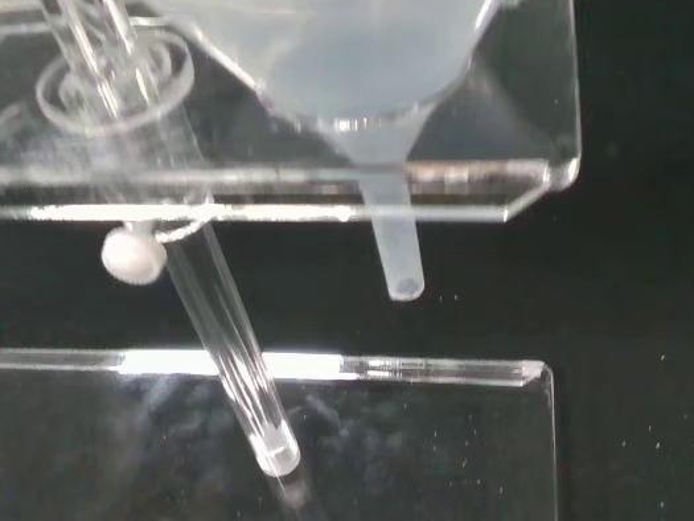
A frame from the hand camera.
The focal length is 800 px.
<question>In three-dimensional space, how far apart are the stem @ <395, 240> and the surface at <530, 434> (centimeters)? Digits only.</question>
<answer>13.4</answer>
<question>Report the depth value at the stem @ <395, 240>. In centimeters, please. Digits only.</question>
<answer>19.9</answer>
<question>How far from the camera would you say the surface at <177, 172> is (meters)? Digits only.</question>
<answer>0.153</answer>
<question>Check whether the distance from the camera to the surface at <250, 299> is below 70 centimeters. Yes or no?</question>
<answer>Yes.</answer>
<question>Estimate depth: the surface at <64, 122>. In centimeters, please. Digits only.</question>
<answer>16.8</answer>
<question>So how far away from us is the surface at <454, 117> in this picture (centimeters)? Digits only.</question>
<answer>15.1</answer>
